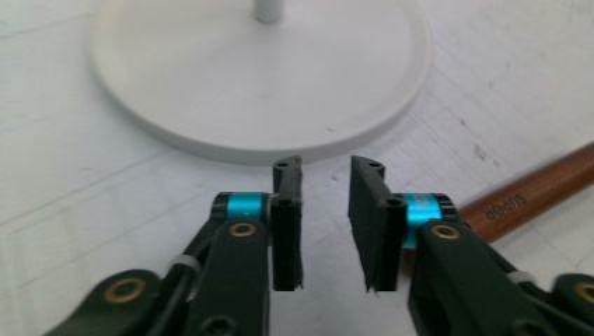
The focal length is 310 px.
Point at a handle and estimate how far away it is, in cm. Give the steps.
Location: (533, 196)
Opposite edges: (524, 175), (542, 212)
Apparent span = sqrt((542 - 524)^2 + (212 - 175)^2) = 41 px
Actual span: about 1.8 cm
Depth = focal length * actual span / apparent span = 310 * 1.8 / 41 = 13.6 cm
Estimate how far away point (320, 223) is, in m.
0.139
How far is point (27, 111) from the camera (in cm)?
16.0
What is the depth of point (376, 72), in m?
0.177
